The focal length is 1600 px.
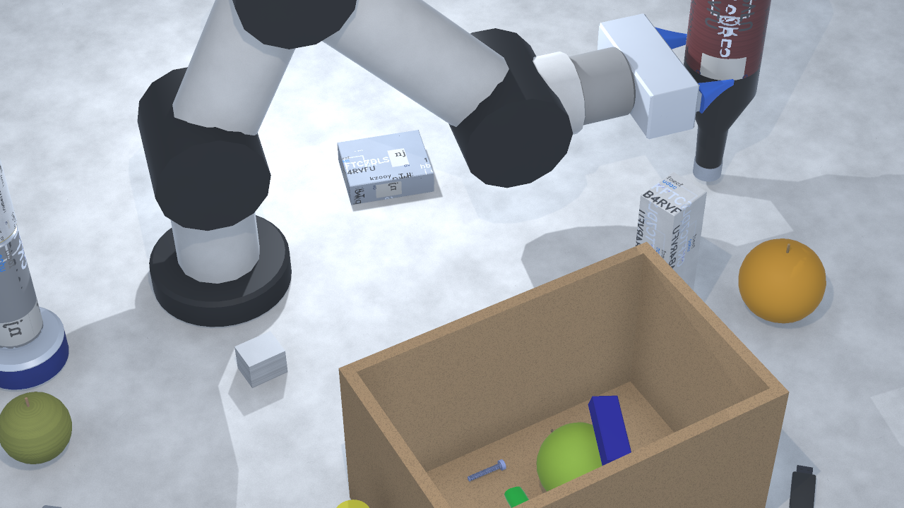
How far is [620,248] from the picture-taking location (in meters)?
1.635

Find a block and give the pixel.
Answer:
(609, 427)

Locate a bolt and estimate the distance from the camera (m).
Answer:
(488,470), 1.417 m

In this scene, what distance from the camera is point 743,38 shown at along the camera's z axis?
153.4 cm

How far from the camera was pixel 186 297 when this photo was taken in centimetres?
154.0

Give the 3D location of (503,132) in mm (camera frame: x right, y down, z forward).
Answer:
(48, -113, 1483)

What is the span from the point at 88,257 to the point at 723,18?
67.9 centimetres

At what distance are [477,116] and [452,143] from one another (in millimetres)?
285

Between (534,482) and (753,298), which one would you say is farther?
(753,298)

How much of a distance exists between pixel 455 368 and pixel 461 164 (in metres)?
0.427

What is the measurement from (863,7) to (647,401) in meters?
0.705

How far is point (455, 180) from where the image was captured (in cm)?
171.3

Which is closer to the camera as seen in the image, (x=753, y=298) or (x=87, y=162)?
(x=753, y=298)

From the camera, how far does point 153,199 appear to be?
1.695 metres

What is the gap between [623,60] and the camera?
5.048ft

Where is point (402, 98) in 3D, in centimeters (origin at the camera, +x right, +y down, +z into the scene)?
(-5.7, -17.7, 181.5)

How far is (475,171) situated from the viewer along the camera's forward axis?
150.6 cm

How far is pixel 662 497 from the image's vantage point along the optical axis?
4.171 feet
